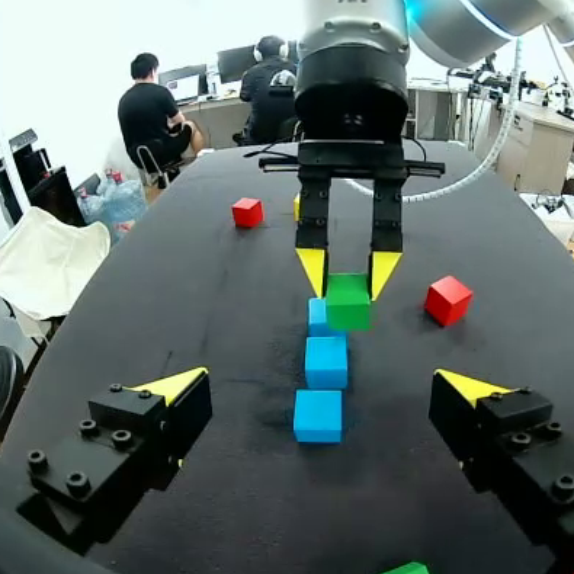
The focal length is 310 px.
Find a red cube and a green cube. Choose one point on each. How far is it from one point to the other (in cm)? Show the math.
Red cube: pixel (448, 300), depth ≈ 25.0 cm
Green cube: pixel (349, 292), depth ≈ 21.5 cm
Difference across the image ≈ 9.2 cm
Depth difference = 25.0 - 21.5 = 3.5 cm
Total distance = sqrt(difference across the image^2 + depth difference^2) = sqrt(9.2^2 + 3.5^2) = 9.8 cm
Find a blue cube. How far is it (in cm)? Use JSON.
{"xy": [320, 409], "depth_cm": 18.3}
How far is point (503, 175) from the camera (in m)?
1.807
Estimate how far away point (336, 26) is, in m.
0.177
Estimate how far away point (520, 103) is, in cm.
170.3
